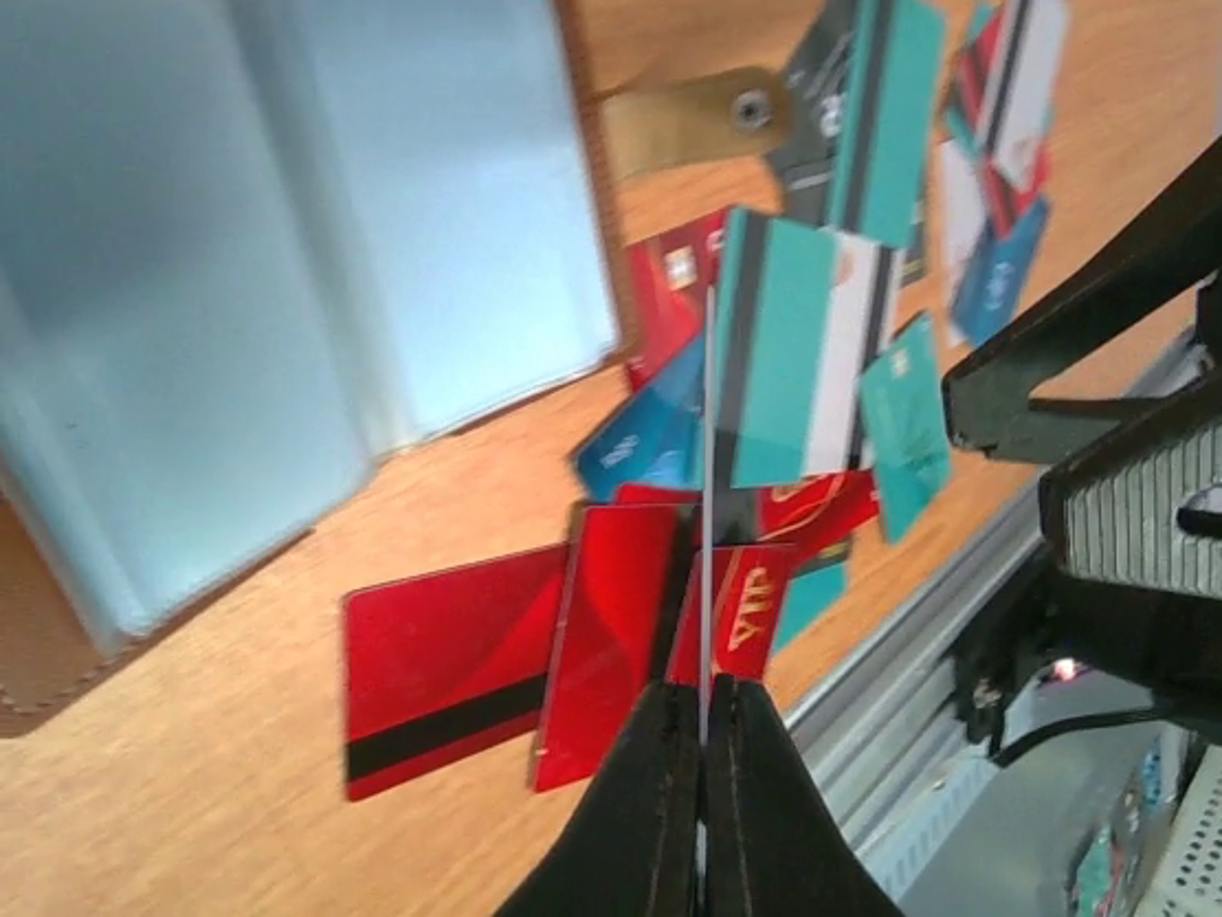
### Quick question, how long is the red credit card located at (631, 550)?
85 mm

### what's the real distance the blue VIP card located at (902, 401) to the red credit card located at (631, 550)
145 mm

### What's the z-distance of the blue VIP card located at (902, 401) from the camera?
343 mm

